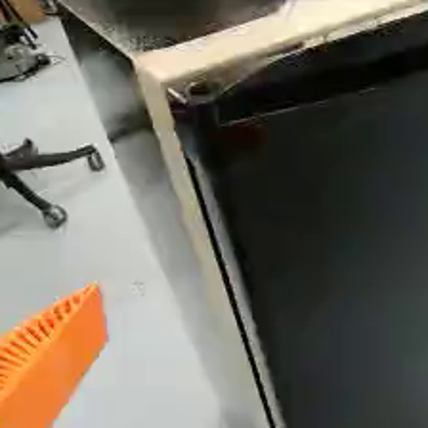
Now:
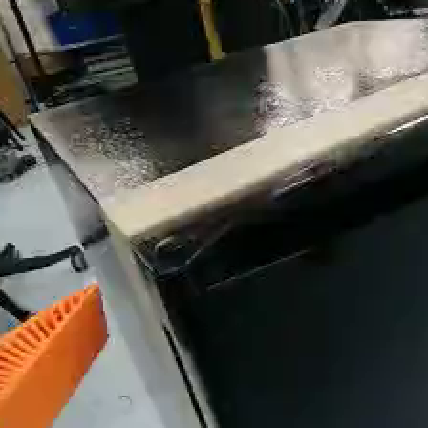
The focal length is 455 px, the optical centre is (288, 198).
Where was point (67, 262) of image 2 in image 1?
[84, 160]
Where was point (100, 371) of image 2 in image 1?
[117, 259]
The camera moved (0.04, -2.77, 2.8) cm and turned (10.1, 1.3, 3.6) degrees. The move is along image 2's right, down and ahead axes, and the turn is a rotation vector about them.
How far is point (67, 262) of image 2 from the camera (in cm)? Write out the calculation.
Same point in image 1: (84, 160)
Lens distortion: small
With the camera's turn undone = (84, 160) rotated by (-10.1, -1.3, -3.6) degrees = (71, 254)
Parallax in y = 254 - 262 = -8 px, too small to triangulate
Estimated depth ≈ 164.3 cm
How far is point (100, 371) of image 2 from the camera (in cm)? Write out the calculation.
Same point in image 1: (117, 259)
Lens distortion: small
With the camera's turn undone = (117, 259) rotated by (-10.1, -1.3, -3.6) degrees = (104, 356)
Parallax in y = 356 - 371 = -15 px
Pixels from centre = 356 - 198 = 158 px
Depth = (focal length * move down - pixels from centre * move ahead) / parallax = (455 * (-2.77) - 158 * 2.8) / (-15) = (-1260.35 - 442.4) / (-15) = -1702.75 / (-15) = 113.5 cm
